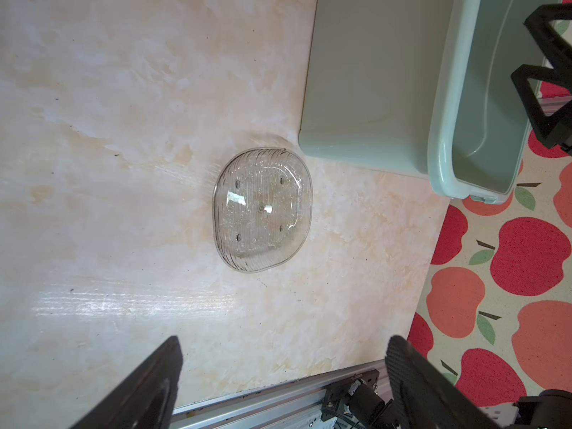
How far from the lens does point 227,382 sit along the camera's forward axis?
0.337 m

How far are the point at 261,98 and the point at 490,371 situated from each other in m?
0.820

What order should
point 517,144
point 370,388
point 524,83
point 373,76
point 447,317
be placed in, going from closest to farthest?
point 373,76 → point 524,83 → point 517,144 → point 370,388 → point 447,317

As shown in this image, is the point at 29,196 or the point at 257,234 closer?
the point at 29,196

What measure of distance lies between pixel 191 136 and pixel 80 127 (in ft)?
0.287

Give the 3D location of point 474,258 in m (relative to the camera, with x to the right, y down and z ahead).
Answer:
(0.540, 0.117, 0.688)

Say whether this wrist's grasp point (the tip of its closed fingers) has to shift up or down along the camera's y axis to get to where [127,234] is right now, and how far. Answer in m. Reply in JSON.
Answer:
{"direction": "up", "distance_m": 0.031}

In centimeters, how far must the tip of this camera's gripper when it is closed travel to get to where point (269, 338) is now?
30.4

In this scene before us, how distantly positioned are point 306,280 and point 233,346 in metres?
0.141

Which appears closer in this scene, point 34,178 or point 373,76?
point 34,178

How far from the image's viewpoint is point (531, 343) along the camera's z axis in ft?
1.892

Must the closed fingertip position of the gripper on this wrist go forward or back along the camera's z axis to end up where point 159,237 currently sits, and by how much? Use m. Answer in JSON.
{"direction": "forward", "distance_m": 0.152}

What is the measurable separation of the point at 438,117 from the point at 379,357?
2.030 ft

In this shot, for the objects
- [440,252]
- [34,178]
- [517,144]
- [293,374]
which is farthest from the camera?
[440,252]

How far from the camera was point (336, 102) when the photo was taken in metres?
0.271

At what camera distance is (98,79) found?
0.194 metres

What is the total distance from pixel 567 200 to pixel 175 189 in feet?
2.823

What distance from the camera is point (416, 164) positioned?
0.198 metres

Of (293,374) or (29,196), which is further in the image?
(293,374)

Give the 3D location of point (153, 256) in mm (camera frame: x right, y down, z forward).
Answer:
(-136, 41, 247)

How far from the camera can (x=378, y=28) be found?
0.733 feet

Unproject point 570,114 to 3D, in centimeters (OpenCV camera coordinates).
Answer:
(25.6, -8.4, 21.5)

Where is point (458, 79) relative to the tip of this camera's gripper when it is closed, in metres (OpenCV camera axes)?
(0.119, -0.135, 0.067)

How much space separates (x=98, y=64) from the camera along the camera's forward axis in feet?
0.632

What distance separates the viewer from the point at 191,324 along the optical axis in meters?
0.287

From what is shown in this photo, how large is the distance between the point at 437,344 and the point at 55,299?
0.871 meters

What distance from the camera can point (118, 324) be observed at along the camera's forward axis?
24.0 cm
